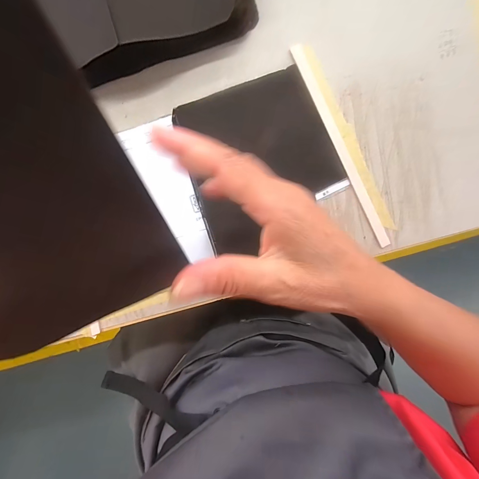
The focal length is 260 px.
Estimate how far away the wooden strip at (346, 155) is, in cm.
26.8
